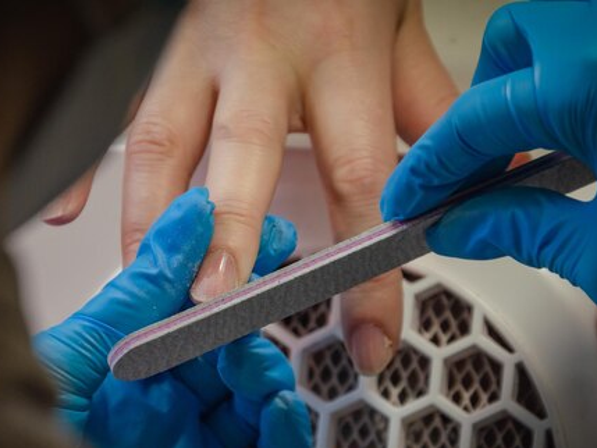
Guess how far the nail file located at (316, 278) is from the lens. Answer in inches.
I'd say 12.3 in.
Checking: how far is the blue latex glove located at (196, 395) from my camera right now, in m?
Approximately 0.365 m.
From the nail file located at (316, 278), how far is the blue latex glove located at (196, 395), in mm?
approx 68 mm
